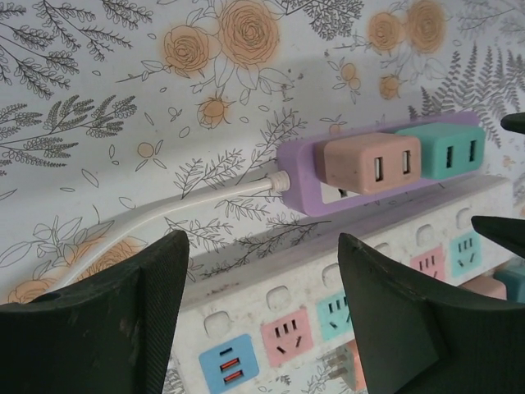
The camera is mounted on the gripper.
From the wrist camera's view, if the gripper slides right, is it moving away from or toward the teal plug seen at [443, 148]?
toward
Does moving the white power strip a short way to the left in the image take it farther from the teal plug seen at [443, 148]?
yes
